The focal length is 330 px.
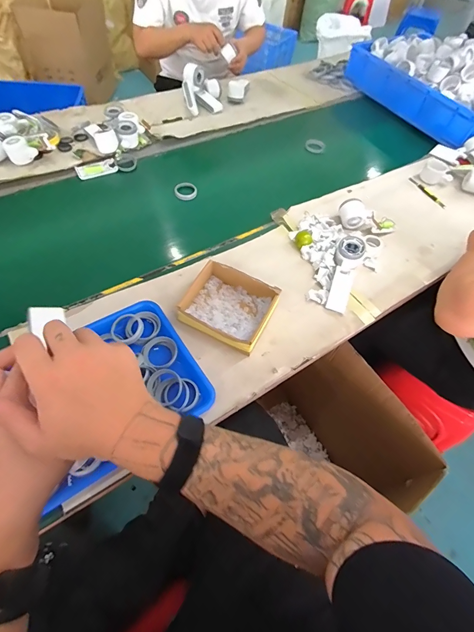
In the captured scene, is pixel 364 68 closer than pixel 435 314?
No

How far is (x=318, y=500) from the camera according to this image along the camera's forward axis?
28.4 centimetres

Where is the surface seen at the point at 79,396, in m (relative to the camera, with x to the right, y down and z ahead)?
(-0.135, 0.069, 0.284)

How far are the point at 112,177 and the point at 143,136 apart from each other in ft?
0.575

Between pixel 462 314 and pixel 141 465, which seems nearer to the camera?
pixel 141 465

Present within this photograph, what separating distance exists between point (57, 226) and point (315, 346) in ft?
2.629

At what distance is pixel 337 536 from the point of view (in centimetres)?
27.5

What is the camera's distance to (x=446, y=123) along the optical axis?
1176mm

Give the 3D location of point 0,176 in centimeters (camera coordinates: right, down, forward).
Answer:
(-63.1, -37.3, 85.8)

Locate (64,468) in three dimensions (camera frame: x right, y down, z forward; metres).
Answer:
(-0.159, 0.140, 0.306)

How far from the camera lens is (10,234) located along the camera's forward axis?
855 millimetres

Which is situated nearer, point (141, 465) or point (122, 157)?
point (141, 465)

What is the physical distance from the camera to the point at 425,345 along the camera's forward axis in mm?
878

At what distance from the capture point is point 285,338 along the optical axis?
2.194 ft

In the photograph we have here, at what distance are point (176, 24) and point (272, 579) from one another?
1903 mm

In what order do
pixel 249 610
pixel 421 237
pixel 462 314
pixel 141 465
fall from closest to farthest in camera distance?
pixel 141 465 → pixel 249 610 → pixel 462 314 → pixel 421 237

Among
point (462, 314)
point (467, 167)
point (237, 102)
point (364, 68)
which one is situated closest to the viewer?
point (462, 314)

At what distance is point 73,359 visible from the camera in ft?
0.939

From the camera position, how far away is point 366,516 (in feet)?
0.913

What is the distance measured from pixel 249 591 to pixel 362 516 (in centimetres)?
30.1

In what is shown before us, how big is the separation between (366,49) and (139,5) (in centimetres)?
96.8

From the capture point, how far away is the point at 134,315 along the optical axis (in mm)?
632

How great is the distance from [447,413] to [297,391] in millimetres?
568
